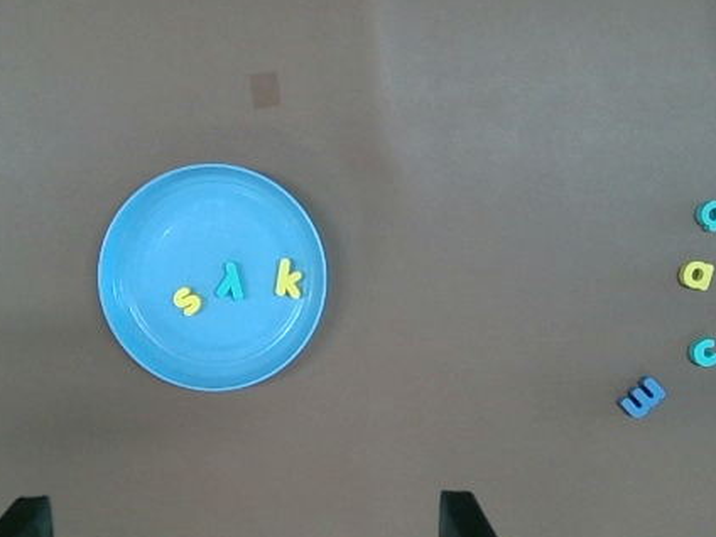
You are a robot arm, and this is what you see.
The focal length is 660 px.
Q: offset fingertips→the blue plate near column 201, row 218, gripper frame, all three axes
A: The displacement from the fingertips to the blue plate near column 201, row 218 in the end-effector frame is 6.9 centimetres to the left, 6.1 centimetres up and 42.1 centimetres forward.
